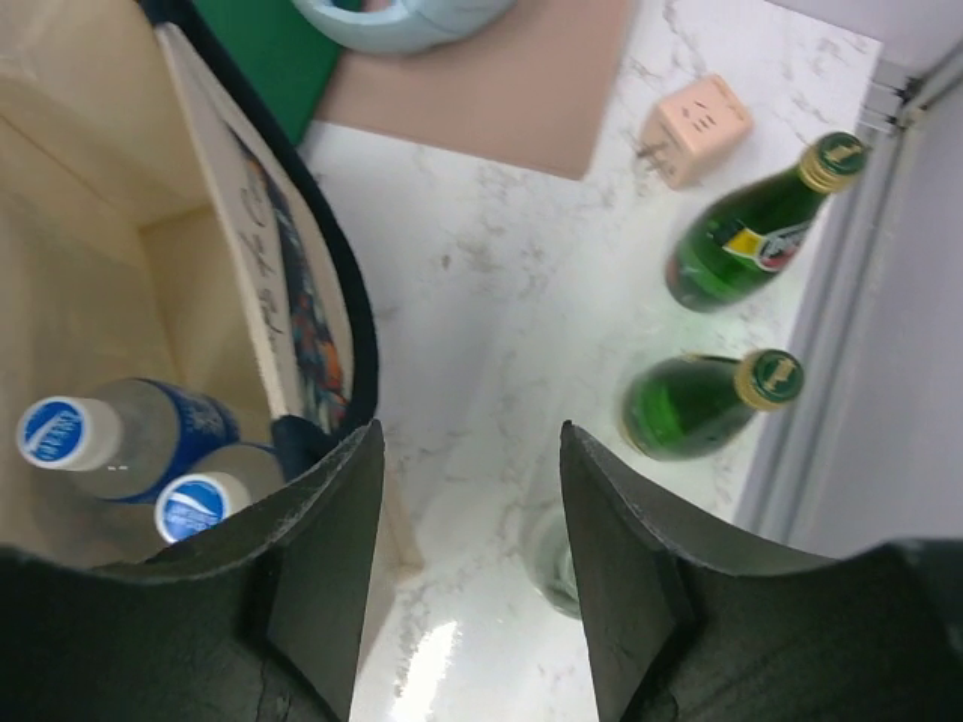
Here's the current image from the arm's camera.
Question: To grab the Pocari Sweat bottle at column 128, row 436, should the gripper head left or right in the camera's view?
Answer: left

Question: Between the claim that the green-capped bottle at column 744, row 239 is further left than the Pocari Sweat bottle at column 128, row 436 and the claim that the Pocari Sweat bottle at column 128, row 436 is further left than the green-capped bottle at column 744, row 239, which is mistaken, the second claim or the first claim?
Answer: the first claim

